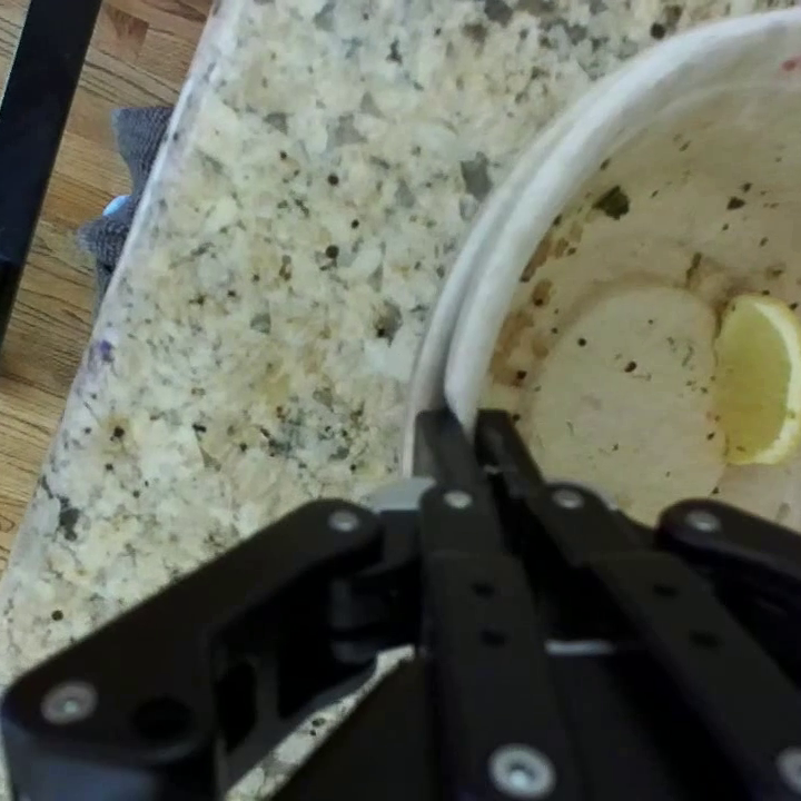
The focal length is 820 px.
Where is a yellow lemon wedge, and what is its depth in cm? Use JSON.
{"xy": [764, 379], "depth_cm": 23.0}
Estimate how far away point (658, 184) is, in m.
0.211
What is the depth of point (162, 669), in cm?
9.0
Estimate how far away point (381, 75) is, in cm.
25.3
